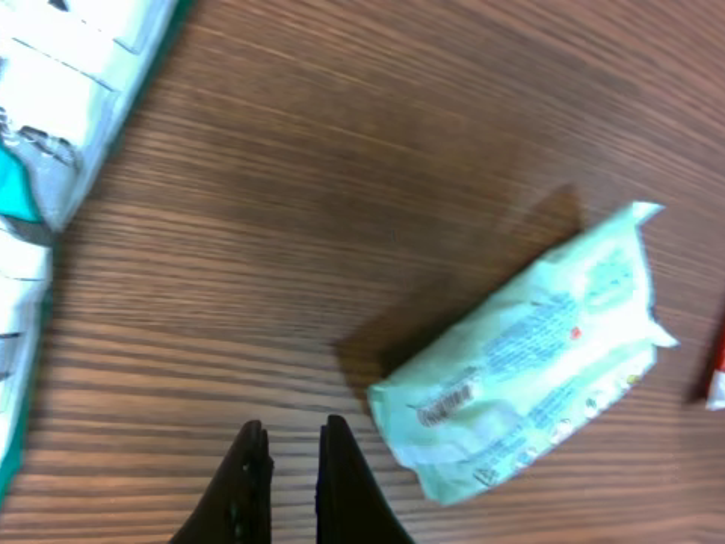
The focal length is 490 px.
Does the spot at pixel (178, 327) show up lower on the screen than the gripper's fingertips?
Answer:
no
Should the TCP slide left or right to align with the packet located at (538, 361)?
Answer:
right
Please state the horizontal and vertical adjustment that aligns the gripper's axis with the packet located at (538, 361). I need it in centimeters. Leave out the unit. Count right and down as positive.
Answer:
(9.3, 3.9)
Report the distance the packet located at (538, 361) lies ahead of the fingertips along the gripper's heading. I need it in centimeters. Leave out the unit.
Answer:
8.1
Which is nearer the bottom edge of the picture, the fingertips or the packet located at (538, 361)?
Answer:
the fingertips
